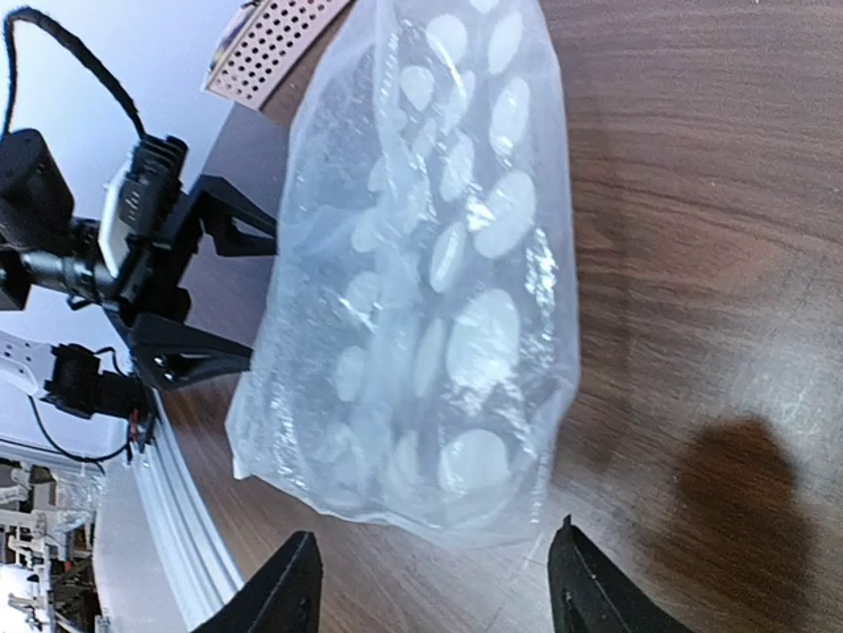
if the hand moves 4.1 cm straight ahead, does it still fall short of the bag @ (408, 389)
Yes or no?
Yes.
